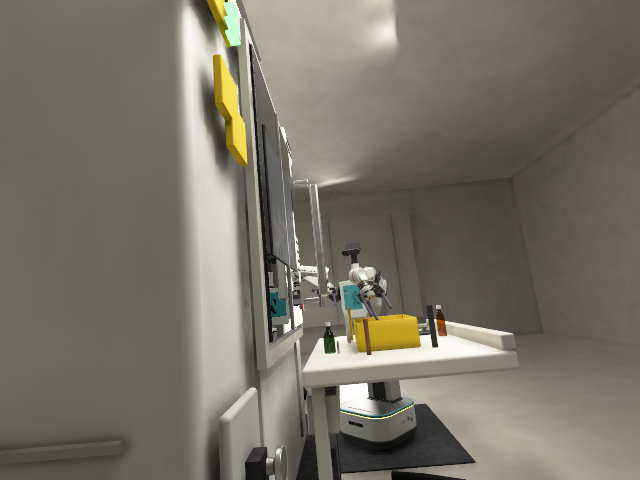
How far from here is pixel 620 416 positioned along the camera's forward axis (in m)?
2.67

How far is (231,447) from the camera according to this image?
621 millimetres

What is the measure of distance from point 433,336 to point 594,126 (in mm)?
5848

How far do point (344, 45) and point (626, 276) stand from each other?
521.2cm

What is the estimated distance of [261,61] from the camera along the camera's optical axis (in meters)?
3.42

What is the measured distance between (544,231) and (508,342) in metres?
6.83

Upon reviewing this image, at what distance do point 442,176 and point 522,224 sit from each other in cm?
215.2

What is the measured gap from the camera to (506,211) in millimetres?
7773

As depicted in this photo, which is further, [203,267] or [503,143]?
[503,143]

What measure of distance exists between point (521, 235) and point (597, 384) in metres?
4.75

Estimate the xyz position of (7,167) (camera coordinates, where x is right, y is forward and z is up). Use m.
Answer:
(-0.638, 0.701, 0.148)

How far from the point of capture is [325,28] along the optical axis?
121.65 inches

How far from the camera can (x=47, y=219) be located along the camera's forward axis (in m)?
0.68

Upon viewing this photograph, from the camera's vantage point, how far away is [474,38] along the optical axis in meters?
3.40

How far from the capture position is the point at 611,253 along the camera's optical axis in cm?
528.7

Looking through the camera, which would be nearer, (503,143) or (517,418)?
(517,418)

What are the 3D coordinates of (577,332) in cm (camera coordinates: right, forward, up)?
(467.5, 623.3, -167.9)

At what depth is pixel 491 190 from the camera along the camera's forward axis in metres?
7.88

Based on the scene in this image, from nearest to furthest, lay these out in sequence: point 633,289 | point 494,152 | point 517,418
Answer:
1. point 517,418
2. point 633,289
3. point 494,152

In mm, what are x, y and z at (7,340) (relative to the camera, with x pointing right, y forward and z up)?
(-581, 638, -187)

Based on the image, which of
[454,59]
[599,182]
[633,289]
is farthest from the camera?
[599,182]

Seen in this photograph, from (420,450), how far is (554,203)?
5957 mm
